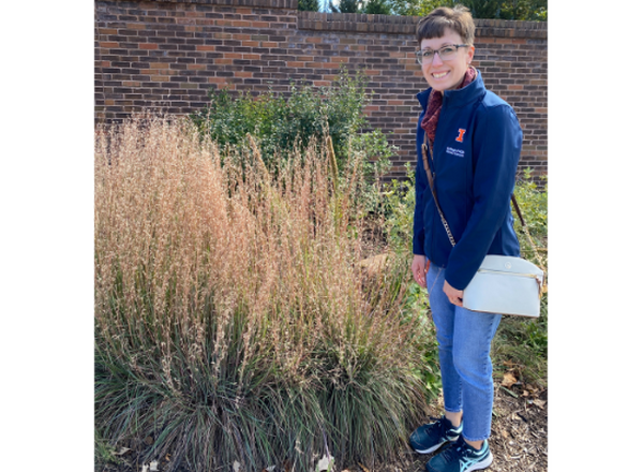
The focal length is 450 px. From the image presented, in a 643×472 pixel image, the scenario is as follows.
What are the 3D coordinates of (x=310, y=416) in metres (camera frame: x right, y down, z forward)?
(-0.06, 0.97, 2.39)

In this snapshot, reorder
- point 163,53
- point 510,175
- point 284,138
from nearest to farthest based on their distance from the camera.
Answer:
point 510,175 → point 284,138 → point 163,53

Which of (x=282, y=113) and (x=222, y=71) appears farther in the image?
(x=222, y=71)

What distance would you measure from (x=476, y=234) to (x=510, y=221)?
0.31m

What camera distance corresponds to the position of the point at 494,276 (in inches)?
73.5

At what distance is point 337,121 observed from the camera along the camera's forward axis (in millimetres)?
5352

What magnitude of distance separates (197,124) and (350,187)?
3616 millimetres

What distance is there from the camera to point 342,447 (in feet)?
7.98

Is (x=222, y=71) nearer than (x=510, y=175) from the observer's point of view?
No

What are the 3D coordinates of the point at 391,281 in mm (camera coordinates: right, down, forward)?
(482, 313, 3059)

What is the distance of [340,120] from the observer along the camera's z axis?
544cm

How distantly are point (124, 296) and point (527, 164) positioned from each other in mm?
7186

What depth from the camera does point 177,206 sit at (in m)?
3.13

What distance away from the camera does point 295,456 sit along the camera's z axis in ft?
7.80

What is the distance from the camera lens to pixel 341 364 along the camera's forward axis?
2.48 metres

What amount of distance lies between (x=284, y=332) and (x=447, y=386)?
933 mm

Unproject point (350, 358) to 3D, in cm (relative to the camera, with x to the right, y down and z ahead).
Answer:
(16, 68, 246)

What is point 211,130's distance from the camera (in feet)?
17.1

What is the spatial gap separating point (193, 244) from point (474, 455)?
204 cm

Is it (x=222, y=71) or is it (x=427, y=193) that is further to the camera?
(x=222, y=71)

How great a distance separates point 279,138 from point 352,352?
332 cm

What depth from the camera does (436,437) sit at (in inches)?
98.0

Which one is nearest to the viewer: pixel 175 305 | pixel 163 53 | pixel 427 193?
pixel 427 193
